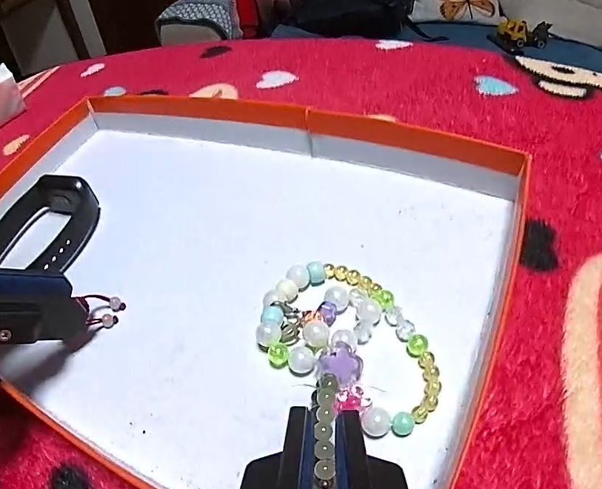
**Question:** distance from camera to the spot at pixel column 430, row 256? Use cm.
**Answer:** 19.5 centimetres

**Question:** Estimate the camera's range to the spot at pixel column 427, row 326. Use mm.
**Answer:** 170 millimetres

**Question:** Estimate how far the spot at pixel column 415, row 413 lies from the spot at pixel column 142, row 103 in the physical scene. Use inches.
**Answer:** 10.3 inches

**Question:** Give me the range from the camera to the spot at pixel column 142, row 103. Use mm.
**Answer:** 292 millimetres

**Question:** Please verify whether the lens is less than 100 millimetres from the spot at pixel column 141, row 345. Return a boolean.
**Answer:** false

